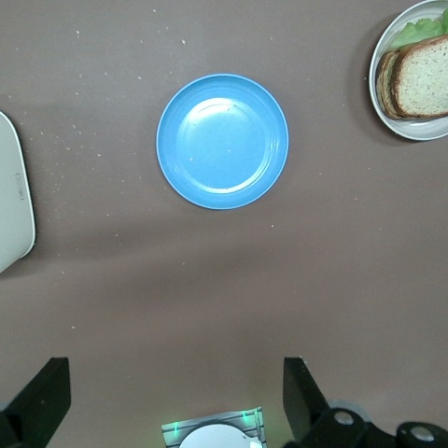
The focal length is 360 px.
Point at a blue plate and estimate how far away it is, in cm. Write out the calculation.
Location: (223, 134)
Edges: (175, 188), (269, 94)
Span in pixels = √((269 − 175)² + (188 − 94)²) = 133 px
Physical span ≈ 19.7 cm
Depth = focal length × physical span / span in pixels = 360 × 19.7 / 133 = 53.3 cm
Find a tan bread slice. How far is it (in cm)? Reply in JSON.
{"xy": [443, 74], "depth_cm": 53.0}
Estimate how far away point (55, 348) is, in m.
0.625
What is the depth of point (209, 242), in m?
0.602
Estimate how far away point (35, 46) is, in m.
0.504
